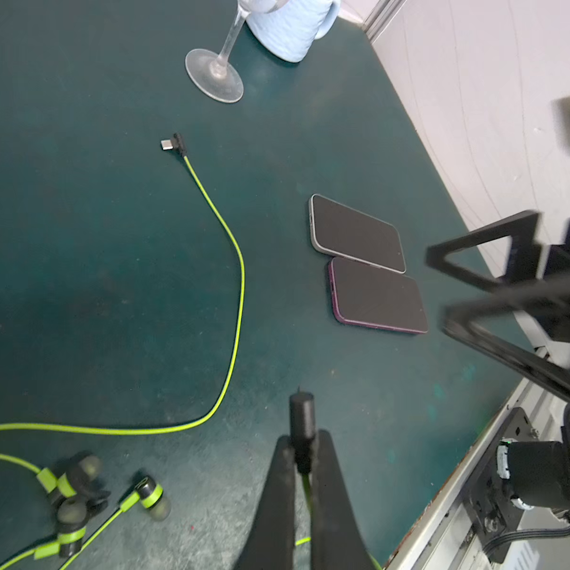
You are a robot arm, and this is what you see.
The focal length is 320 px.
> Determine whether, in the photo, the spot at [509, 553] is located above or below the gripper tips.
In the photo, the spot at [509, 553] is below the gripper tips.
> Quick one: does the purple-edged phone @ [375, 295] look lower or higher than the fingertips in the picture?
The purple-edged phone @ [375, 295] is higher in the picture.
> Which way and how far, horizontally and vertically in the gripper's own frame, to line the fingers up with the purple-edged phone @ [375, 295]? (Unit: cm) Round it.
Go 10 cm right and 10 cm down.
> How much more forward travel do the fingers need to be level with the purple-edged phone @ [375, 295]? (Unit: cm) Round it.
About 27 cm along the axis.
